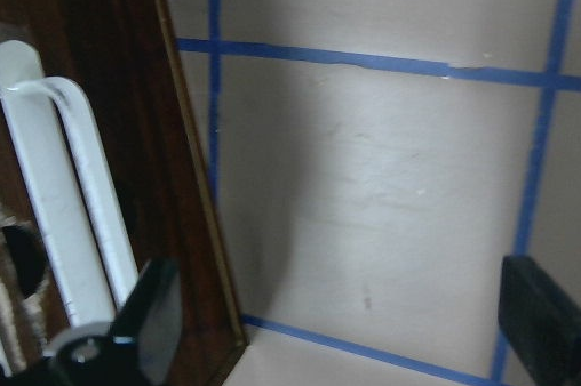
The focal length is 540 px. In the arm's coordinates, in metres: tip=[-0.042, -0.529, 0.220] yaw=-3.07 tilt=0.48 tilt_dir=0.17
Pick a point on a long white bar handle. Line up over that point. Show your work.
Long white bar handle: pixel (28, 94)
Where the gripper would land: (483, 118)
Gap right in the picture ≈ -0.186 m
Gap up in the picture ≈ 0.036 m
Picture right, in the arm's axes = (cos(yaw), sin(yaw)) = (cos(-3.07), sin(-3.07)) = (-0.997, -0.072)
Picture up, in the arm's axes = (-sin(yaw), cos(yaw)) = (0.072, -0.997)
Move = gap right × picture right + gap up × picture up = -0.186 × (-0.997, -0.072) + 0.036 × (0.072, -0.997) = (0.188, -0.022) m
New position = tip + move = (-0.042, -0.529) + (0.188, -0.022) = (0.146, -0.551) m
Length of the move = √(0.188² + (-0.022)²) = 0.189 m
Lined up already (within 0.02 m)? 0.189 ≥ 0.02, so no
